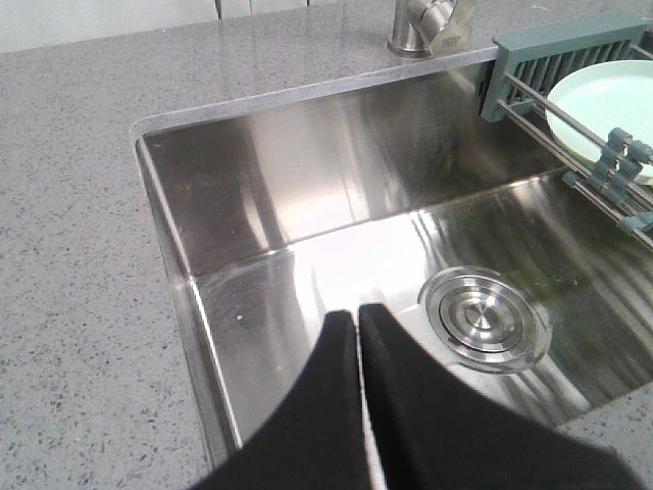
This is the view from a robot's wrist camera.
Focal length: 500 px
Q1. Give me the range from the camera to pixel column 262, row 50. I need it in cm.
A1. 51.4 centimeters.

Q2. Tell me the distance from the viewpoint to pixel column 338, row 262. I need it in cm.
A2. 62.4 centimeters.

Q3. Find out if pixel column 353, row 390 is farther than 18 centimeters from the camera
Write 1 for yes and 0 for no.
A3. 0

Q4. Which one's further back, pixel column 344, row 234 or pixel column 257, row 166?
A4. Pixel column 344, row 234.

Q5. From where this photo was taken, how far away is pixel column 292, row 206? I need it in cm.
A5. 60.4 centimeters.

